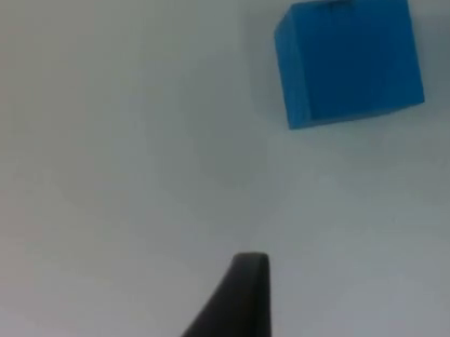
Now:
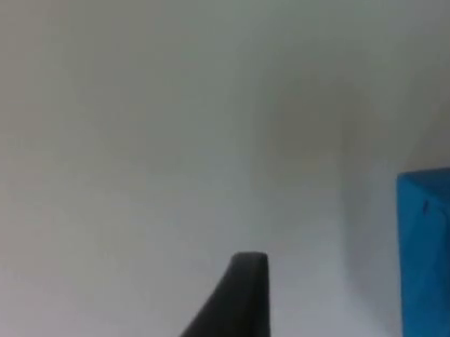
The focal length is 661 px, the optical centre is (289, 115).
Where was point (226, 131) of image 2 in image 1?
[176, 16]
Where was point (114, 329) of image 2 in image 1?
[124, 125]
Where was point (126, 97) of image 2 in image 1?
[121, 0]
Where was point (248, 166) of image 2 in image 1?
[190, 34]
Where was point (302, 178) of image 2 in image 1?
[221, 39]
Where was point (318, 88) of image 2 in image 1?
out of view
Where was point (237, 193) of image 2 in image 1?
[186, 49]
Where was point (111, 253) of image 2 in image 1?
[120, 83]
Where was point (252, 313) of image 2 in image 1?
on the gripper
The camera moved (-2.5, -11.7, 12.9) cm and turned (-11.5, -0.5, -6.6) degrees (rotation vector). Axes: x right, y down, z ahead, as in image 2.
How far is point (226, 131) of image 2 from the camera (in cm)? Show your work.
In image 1: (176, 16)
Lens distortion: small
Without the rotation = (176, 16) rotated by (11.5, 0.5, 6.6) degrees = (197, -138)
Parallax in y = -138 - 131 = -269 px
Pixels from centre = -138 - 115 = -253 px
Depth = (focal length · move down - pixels from centre · move ahead) / parallax = (661 · (-11.7) - (-253) · 12.9) / (-269) = (-7733.7 - (-3263.7)) / (-269) = -4470 / (-269) = 16.6 cm
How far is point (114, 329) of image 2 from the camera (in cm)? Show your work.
In image 1: (124, 125)
Lens distortion: small
Without the rotation = (124, 125) rotated by (11.5, 0.5, 6.6) degrees = (135, -28)
Parallax in y = -28 - 329 = -357 px
Pixels from centre = -28 - 115 = -143 px
Depth = (focal length · move down - pixels from centre · move ahead) / parallax = (661 · (-11.7) - (-143) · 12.9) / (-357) = (-7733.7 - (-1844.7)) / (-357) = -5889 / (-357) = 16.5 cm
